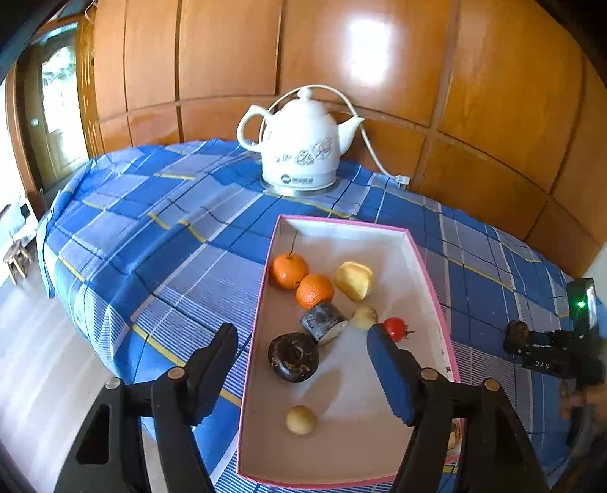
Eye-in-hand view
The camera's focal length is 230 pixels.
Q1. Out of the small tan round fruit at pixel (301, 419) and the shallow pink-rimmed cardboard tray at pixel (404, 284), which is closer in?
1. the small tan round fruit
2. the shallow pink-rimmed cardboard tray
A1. 1

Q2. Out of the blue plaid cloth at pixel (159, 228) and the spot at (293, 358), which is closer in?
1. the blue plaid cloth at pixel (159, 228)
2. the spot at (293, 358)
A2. 2

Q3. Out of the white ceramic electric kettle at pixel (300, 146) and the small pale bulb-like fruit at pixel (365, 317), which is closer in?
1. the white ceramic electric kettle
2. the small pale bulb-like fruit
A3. 2

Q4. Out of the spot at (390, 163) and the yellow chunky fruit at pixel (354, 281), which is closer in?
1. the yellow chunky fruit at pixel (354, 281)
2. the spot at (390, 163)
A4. 1

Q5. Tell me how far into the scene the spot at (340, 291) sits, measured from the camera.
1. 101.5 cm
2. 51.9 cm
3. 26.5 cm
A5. 3

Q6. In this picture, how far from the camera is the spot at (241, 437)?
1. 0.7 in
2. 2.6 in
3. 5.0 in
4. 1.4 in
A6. 3

